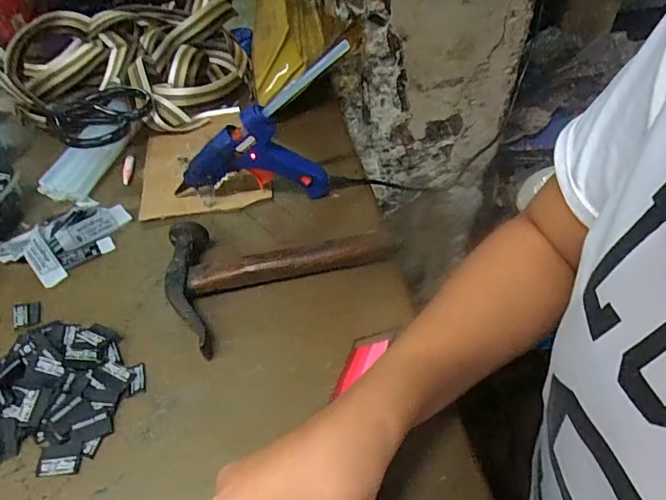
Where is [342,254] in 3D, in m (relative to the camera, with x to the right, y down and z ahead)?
(0.008, 0.003, 0.388)

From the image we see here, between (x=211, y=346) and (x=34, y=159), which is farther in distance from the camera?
(x=34, y=159)

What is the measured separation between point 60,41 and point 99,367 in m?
0.589

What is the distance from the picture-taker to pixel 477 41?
20.22 inches

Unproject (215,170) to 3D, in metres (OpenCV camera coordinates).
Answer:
(-0.106, -0.072, 0.427)

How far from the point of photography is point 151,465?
0.964ft

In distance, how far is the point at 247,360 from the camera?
13.41 inches

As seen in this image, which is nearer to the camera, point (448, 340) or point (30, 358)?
point (448, 340)

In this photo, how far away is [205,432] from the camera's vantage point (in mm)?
307

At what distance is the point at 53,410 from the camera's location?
1.019 ft

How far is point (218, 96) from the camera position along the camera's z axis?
0.573 meters

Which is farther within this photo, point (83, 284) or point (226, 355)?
point (83, 284)

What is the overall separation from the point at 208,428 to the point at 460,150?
0.467 meters

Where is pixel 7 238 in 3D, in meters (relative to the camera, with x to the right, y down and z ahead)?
(-0.310, -0.011, 0.450)

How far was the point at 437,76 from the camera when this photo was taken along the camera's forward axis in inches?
21.04

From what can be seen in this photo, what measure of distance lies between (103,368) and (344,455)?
0.201 m

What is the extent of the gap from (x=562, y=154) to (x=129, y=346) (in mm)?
331

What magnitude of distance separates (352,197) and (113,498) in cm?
31.1

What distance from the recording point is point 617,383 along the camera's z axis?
193mm

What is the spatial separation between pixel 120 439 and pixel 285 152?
0.265m

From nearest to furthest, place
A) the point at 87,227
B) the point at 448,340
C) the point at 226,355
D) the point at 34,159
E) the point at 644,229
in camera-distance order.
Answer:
the point at 644,229 < the point at 448,340 < the point at 226,355 < the point at 87,227 < the point at 34,159

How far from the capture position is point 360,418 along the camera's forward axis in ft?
0.763

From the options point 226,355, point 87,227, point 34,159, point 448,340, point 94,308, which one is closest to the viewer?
point 448,340
